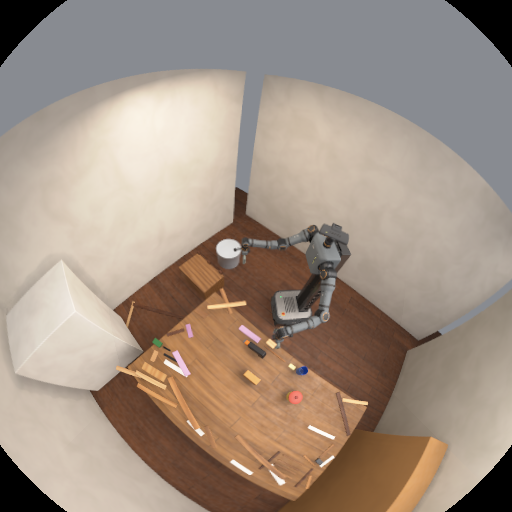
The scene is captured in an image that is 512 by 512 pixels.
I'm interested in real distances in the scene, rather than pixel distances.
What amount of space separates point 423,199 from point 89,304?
337.1 centimetres

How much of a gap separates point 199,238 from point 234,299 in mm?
1109

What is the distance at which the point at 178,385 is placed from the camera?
1150 millimetres

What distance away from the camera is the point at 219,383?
1.22 metres

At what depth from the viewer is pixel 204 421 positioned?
1.00 m

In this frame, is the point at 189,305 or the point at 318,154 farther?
the point at 189,305

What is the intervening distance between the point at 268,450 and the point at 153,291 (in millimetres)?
2315

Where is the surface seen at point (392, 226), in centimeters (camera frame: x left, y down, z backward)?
(-161.1, -34.8, -185.0)

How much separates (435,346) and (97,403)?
4425 mm

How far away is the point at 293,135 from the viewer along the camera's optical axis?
80.08 inches

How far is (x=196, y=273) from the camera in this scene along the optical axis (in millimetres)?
2349

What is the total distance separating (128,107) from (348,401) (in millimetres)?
3015

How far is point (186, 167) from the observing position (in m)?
1.88

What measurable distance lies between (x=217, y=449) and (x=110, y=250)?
2.10m

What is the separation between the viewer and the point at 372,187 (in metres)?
1.78

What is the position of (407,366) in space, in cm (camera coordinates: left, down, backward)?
(-225.3, 164.3, -188.0)

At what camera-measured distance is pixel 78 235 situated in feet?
4.04

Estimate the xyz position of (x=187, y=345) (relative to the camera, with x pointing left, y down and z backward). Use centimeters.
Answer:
(55.2, 72.2, -136.5)

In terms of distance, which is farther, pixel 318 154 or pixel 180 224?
pixel 180 224

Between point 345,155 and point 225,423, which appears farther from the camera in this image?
point 345,155

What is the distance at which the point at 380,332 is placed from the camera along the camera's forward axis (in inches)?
92.70

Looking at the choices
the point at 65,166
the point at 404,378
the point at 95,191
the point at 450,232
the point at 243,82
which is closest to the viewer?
the point at 65,166

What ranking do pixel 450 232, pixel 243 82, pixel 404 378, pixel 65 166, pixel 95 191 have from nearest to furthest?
pixel 65 166 → pixel 95 191 → pixel 450 232 → pixel 243 82 → pixel 404 378
